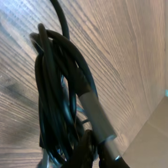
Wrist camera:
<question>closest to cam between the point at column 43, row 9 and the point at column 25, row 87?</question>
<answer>point at column 43, row 9</answer>
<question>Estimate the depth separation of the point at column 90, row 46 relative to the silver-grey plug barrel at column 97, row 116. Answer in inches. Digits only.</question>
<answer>9.3</answer>
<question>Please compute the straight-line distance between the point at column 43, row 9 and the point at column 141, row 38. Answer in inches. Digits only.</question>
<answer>12.3</answer>
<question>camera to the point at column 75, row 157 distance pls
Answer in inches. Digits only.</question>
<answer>2.4</answer>
